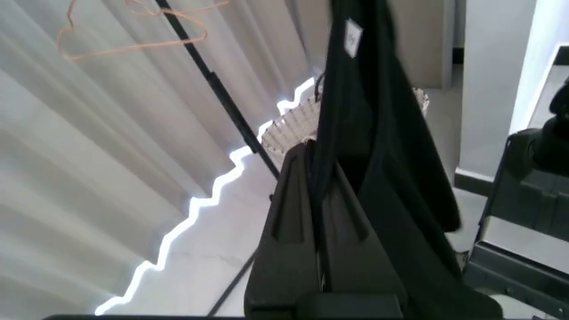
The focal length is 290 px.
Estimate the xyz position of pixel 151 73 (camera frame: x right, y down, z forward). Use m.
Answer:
(-0.526, -0.362, 1.178)

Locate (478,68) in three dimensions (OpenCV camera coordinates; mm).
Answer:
(485, -230, 701)

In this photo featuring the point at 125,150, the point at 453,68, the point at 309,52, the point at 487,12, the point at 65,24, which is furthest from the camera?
the point at 309,52

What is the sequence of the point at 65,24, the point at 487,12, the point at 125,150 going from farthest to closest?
the point at 125,150
the point at 65,24
the point at 487,12

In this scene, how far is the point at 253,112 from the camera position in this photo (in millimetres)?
1643

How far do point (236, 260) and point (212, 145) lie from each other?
584mm

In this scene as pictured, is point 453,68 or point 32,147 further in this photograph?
point 453,68

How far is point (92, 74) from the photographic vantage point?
1027mm

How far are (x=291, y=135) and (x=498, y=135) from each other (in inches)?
25.11

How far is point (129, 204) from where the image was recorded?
49.29 inches

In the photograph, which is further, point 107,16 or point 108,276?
point 108,276

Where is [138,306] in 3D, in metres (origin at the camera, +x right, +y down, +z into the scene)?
(-0.614, 0.623, 1.246)

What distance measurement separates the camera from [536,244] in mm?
431

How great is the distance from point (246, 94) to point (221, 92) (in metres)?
0.80

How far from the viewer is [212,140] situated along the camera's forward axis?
1.48 meters

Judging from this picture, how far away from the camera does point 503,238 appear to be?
17.59 inches

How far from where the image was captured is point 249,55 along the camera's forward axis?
150.8cm

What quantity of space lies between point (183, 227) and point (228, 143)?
1.589ft

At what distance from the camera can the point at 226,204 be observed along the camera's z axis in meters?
1.46

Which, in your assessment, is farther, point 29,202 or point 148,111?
point 148,111

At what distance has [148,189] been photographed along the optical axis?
1296 millimetres

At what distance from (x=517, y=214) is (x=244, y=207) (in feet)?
3.62

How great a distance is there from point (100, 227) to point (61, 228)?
0.436 feet
